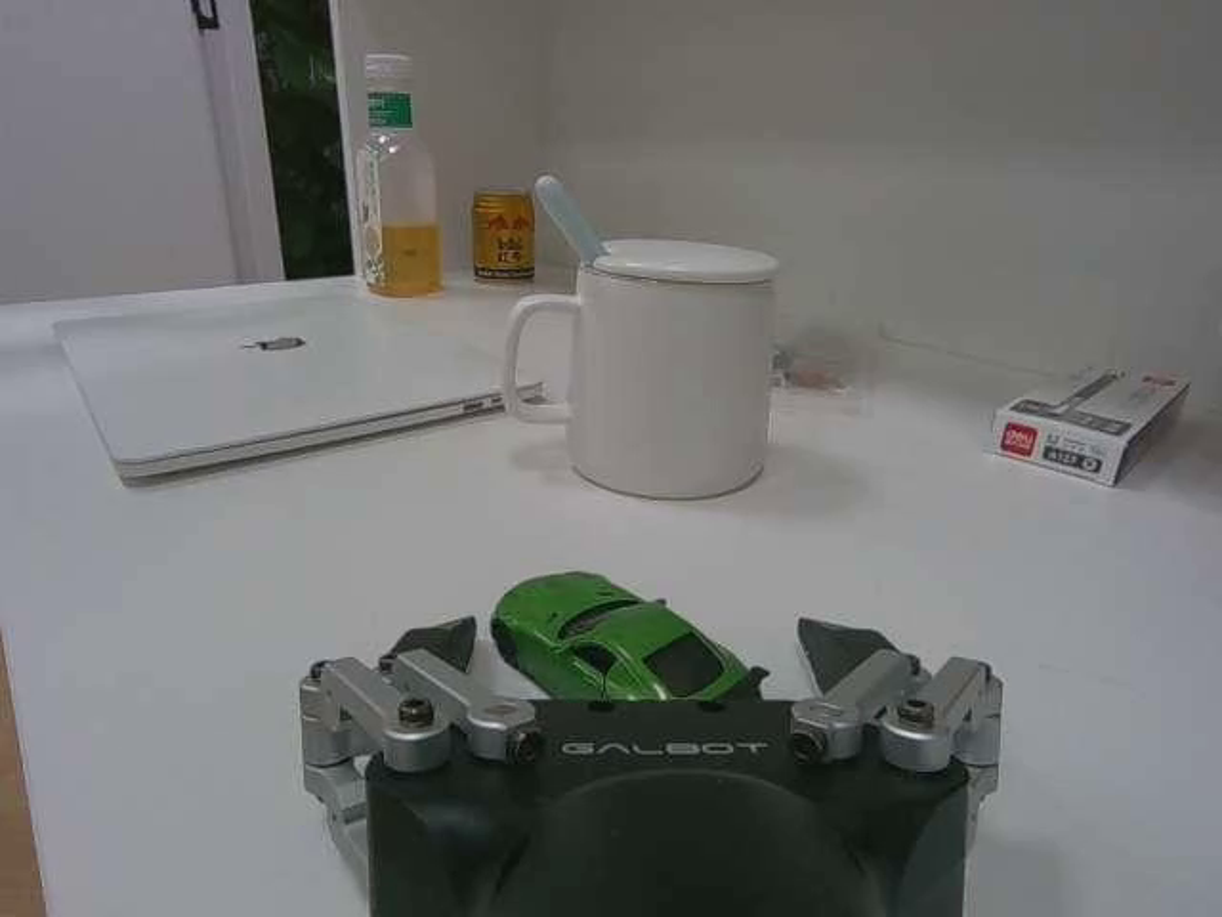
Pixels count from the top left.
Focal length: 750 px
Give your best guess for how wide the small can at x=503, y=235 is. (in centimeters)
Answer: about 6.1 centimeters
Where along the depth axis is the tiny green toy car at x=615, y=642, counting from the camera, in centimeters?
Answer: about 18.5 centimeters
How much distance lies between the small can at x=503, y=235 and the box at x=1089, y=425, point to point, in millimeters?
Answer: about 554 millimeters
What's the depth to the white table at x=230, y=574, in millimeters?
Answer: about 250 millimeters
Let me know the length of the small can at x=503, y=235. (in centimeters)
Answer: about 8.7 centimeters
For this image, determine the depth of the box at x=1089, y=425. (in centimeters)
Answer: about 35.0 centimeters
